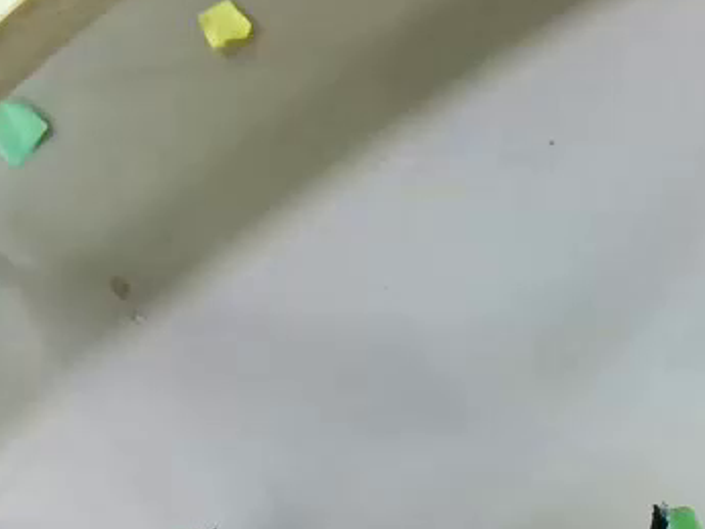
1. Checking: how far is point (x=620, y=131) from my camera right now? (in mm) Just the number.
236
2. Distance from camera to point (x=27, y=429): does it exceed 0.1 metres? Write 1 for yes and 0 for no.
1
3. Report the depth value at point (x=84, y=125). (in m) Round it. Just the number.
0.28
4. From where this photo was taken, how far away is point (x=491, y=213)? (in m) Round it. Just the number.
0.24
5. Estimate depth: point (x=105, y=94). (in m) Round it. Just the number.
0.28
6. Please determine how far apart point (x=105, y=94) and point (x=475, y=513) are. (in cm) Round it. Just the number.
21
